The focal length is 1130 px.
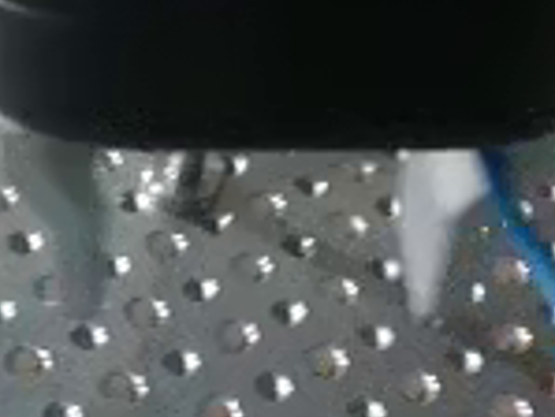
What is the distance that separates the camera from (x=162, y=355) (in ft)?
0.767

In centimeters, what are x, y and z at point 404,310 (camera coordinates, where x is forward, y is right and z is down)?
(25.6, 2.8, 2.3)

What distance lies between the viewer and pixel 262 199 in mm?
270

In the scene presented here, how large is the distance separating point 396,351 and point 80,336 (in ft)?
0.226

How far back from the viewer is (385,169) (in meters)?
0.286

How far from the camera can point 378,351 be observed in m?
0.248

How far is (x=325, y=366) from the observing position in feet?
0.801

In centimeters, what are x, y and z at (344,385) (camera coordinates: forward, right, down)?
(23.9, 1.4, 3.7)

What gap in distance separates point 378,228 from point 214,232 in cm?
4.0

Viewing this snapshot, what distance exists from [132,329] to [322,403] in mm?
42

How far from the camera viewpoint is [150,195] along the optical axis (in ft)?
0.860

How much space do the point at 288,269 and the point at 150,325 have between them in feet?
0.118

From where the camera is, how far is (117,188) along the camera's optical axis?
0.261m

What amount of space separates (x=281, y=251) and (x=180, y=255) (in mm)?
24

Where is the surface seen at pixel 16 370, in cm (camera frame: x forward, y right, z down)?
(22.3, -5.2, 3.3)

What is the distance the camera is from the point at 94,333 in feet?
0.766

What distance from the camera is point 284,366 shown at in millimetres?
239
